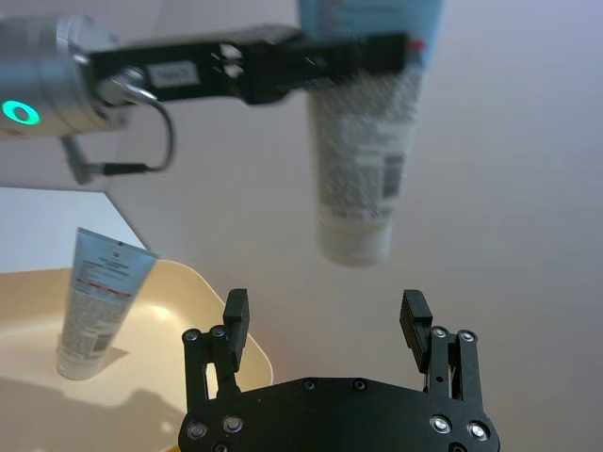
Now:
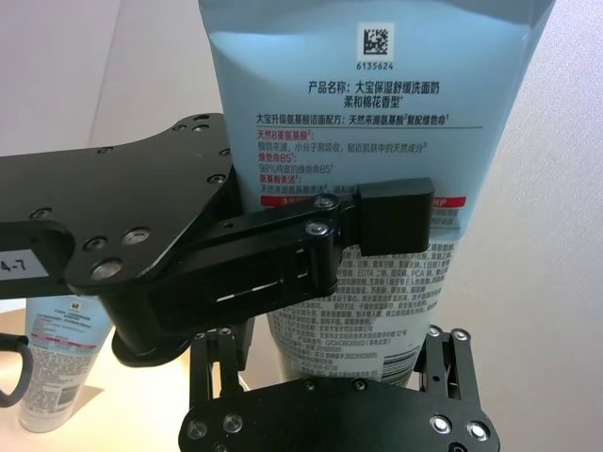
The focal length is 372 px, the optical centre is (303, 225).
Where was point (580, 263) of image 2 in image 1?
[561, 206]
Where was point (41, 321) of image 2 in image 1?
[86, 267]
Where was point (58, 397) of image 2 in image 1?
[94, 344]
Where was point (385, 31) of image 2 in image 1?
out of view
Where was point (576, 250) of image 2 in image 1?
[556, 195]
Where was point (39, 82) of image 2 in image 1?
hidden
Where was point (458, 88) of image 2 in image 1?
out of view
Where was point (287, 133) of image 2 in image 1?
out of view
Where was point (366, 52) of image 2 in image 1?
out of view
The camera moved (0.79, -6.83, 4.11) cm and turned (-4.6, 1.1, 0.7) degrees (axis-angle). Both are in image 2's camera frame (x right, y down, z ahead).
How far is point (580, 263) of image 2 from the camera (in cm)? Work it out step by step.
Match in image 1: (561, 206)
Lens distortion: small
Corrected for the turn = (561, 206) rotated by (4.6, -1.1, -0.7) degrees = (552, 173)
Parallax in y = 173 - 263 = -90 px
Pixels from centre = 173 - 225 = -52 px
Depth = (focal length * move down - pixels from centre * move ahead) / parallax = (372 * (-6.83) - (-52) * 4.11) / (-90) = (-2540.76 - (-213.72)) / (-90) = -2327.04 / (-90) = 25.9 cm
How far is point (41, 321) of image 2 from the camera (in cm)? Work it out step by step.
Match in image 1: (86, 267)
Lens distortion: small
Corrected for the turn = (86, 267) rotated by (4.6, -1.1, -0.7) degrees = (78, 240)
Parallax in y = 240 - 321 = -81 px
Pixels from centre = 240 - 225 = 15 px
Depth = (focal length * move down - pixels from centre * move ahead) / parallax = (372 * (-6.83) - 15 * 4.11) / (-81) = (-2540.76 - 61.65) / (-81) = -2602.41 / (-81) = 32.1 cm
